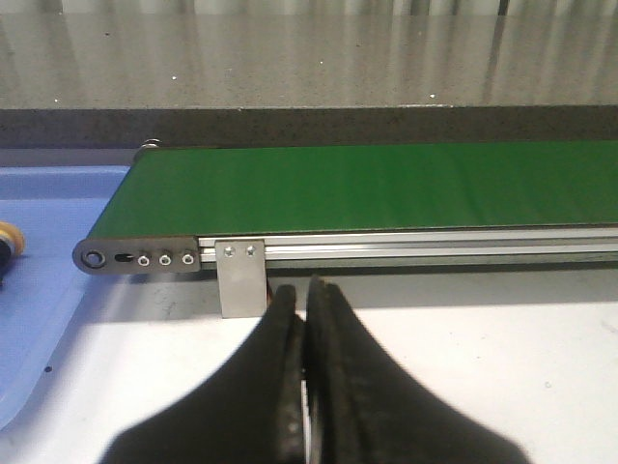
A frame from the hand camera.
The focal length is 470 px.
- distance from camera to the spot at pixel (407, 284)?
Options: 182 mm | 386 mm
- 386 mm
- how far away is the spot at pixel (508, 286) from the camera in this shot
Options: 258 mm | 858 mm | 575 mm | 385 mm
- 385 mm
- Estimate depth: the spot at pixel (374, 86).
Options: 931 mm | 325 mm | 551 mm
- 551 mm
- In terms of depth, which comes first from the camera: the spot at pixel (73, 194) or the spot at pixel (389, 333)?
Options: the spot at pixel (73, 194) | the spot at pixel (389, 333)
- the spot at pixel (389, 333)
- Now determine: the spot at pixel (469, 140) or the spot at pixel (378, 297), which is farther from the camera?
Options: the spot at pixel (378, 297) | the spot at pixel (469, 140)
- the spot at pixel (469, 140)
